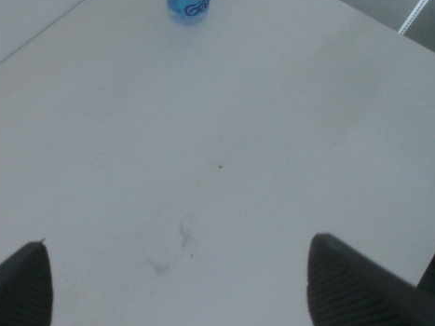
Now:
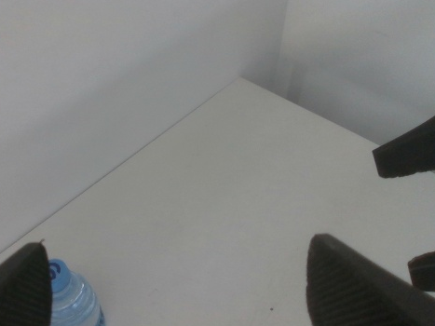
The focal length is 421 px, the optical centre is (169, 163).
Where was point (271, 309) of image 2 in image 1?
[220, 167]
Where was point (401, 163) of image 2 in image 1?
moved
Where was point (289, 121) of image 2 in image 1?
out of view
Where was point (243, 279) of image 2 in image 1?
[192, 140]
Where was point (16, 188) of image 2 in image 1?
out of view
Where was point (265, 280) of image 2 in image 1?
[215, 140]
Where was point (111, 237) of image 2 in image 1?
[49, 102]
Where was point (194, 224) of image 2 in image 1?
[140, 85]
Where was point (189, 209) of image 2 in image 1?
[135, 70]
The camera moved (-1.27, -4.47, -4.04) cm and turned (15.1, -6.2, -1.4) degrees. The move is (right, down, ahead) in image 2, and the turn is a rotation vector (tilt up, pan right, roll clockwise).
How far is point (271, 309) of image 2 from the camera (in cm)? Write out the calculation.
Same point in image 1: (220, 167)
Lens distortion: small
With the camera's turn undone = (220, 167) rotated by (-15.1, 6.2, 1.4) degrees = (269, 284)
Shift in y = 284 - 309 = -25 px
Pixels from centre = 284 - 163 = 121 px
Depth = (focal length * move down - pixels from centre * move ahead) / shift = (421 * (-4.47) - 121 * (-4.04)) / (-25) = (-1881.87 - (-488.84)) / (-25) = -1393.03 / (-25) = 55.7 cm
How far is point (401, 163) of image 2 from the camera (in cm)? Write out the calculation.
Same point in image 1: it moved, so can't triangulate
Estimated depth ≈ 23.7 cm
